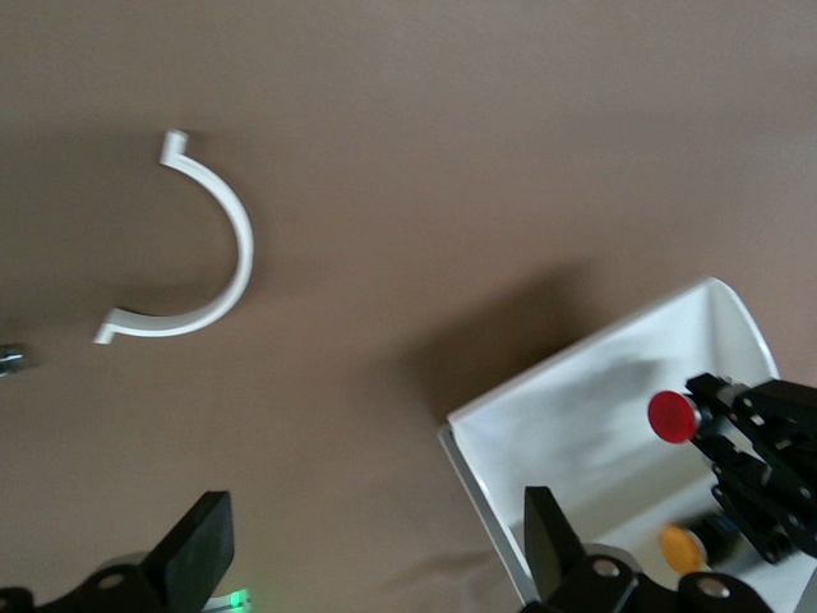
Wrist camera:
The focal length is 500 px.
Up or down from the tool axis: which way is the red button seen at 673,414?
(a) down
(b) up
(a) down
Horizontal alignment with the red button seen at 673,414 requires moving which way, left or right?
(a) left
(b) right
(b) right
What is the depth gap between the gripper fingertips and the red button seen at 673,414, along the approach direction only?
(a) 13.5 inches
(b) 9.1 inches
(b) 9.1 inches
